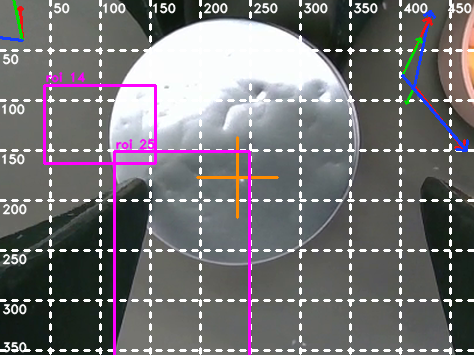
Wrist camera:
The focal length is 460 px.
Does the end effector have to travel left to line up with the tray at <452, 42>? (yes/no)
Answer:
No.
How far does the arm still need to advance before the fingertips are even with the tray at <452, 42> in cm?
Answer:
6.4 centimetres in the pointing direction.
